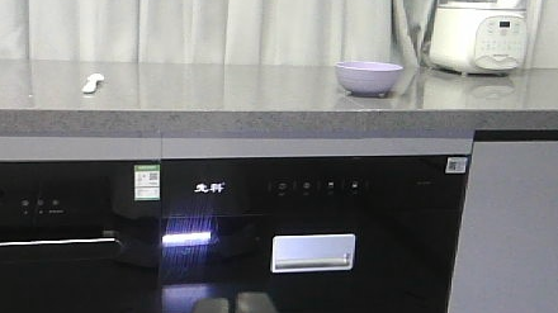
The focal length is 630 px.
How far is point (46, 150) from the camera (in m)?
1.053
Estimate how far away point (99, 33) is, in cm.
162.3
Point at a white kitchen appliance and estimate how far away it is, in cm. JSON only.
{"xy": [480, 19], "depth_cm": 149.6}
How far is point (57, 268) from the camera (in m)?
1.115
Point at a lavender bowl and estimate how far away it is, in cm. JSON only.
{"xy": [367, 79], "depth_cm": 121.6}
